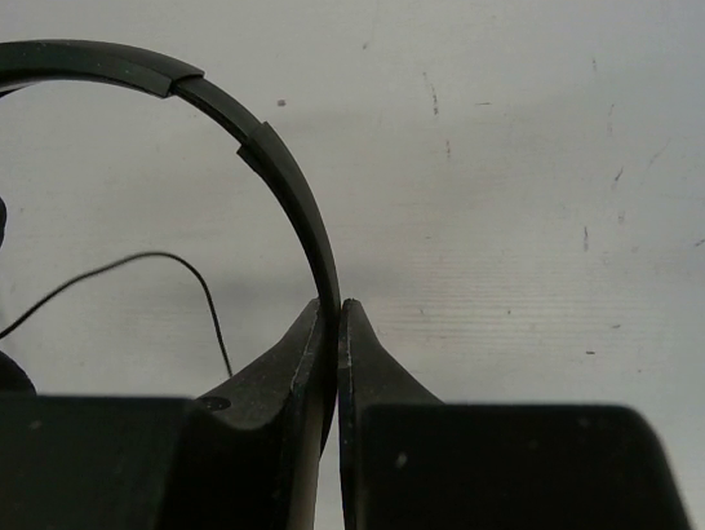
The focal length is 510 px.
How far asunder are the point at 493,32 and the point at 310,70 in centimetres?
13.3

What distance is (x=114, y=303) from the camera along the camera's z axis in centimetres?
37.4

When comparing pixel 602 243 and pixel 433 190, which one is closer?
pixel 602 243

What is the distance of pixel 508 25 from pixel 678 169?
0.482ft

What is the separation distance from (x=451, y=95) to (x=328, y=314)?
263 mm

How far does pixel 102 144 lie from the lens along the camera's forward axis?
0.401 meters

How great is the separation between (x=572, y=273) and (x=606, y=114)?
0.348 feet

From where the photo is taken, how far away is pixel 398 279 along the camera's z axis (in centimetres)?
33.0

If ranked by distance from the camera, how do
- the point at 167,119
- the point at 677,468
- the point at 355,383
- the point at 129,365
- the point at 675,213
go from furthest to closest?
1. the point at 167,119
2. the point at 129,365
3. the point at 675,213
4. the point at 677,468
5. the point at 355,383

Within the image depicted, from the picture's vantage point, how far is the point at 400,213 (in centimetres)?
33.7

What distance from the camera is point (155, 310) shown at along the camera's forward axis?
14.37 inches

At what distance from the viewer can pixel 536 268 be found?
0.313 metres

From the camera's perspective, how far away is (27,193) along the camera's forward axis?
409 millimetres

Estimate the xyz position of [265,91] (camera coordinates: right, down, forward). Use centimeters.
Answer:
(-6.5, -13.0, 37.7)

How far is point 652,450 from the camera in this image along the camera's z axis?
0.035 metres

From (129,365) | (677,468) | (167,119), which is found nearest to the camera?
(677,468)

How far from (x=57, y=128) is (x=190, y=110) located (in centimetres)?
12.1

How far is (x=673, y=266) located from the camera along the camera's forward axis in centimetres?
29.5

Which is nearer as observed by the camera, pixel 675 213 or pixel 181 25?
pixel 675 213

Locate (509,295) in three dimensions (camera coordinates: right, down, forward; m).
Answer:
(0.097, 0.019, 0.313)

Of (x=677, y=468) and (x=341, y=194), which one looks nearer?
(x=677, y=468)

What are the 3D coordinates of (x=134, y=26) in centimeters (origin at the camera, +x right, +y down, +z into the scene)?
(-18.1, -19.8, 41.4)

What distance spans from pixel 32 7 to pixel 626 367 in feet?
1.807
